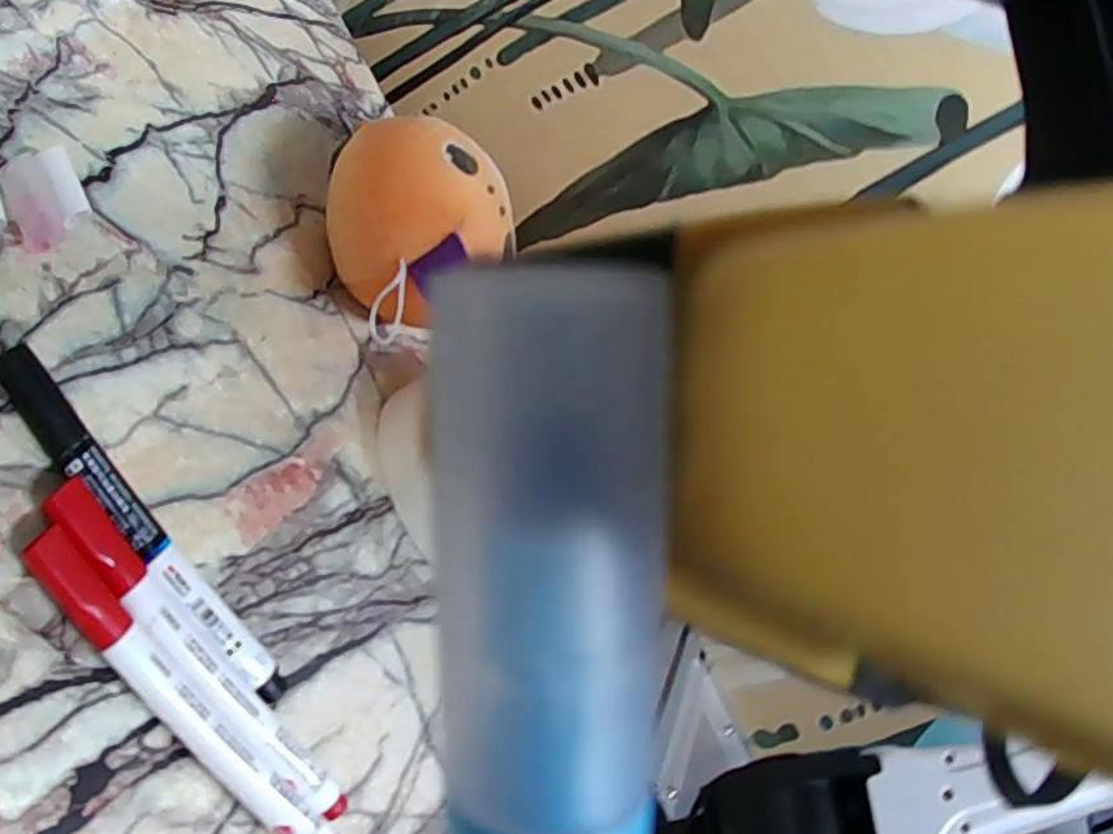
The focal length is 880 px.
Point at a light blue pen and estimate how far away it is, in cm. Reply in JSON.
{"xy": [551, 359], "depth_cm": 4.5}
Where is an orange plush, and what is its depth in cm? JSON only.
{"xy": [418, 197], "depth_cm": 38.4}
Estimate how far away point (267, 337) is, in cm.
36.7
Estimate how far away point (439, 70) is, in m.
0.617
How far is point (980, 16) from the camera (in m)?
0.495
